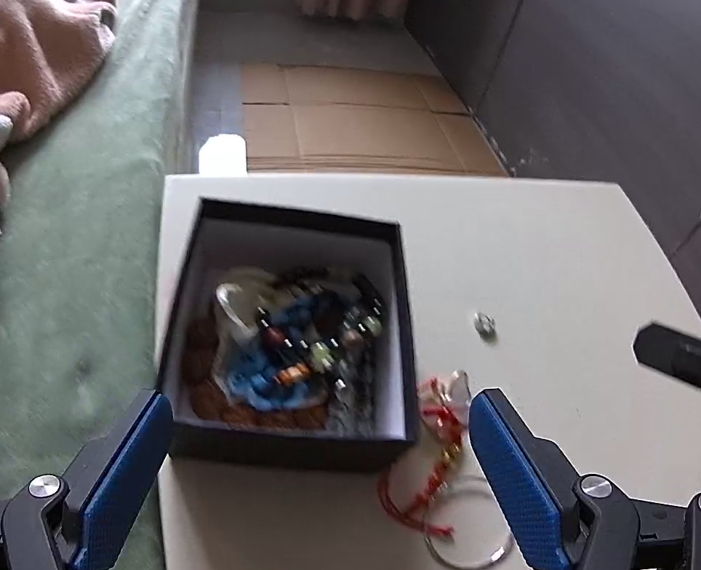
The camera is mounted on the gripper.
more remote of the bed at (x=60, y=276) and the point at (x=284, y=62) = point at (x=284, y=62)
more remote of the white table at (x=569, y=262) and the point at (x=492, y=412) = white table at (x=569, y=262)
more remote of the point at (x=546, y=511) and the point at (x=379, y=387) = point at (x=379, y=387)
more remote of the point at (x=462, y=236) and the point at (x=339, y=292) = point at (x=462, y=236)
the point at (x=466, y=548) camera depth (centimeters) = 19
